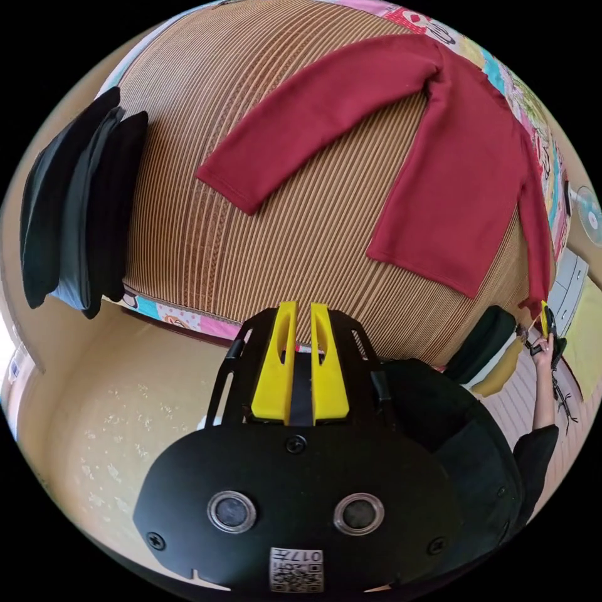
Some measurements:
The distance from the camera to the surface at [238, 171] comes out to 6.9 inches.
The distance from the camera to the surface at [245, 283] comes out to 10.9 inches.
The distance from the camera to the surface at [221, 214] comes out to 8.4 inches.
